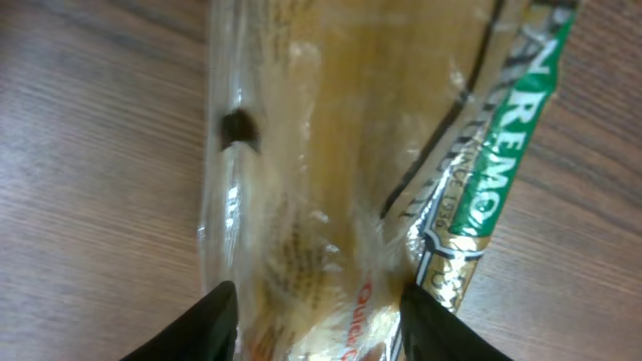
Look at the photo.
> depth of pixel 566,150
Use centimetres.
12.0 centimetres
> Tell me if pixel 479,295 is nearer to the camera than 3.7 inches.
No
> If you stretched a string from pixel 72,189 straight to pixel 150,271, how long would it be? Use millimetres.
44 millimetres
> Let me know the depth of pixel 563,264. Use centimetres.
14.4 centimetres
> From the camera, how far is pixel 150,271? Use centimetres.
13.6 centimetres
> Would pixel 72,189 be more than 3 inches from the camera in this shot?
Yes
